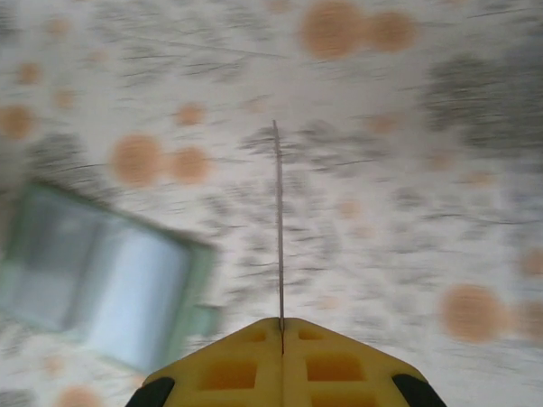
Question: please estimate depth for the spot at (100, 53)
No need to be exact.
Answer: roughly 0.27 meters

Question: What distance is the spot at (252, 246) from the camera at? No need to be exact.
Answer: roughly 0.25 meters

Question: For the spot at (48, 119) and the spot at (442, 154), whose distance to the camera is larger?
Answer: the spot at (48, 119)

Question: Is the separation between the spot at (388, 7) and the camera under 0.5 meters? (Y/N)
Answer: Y

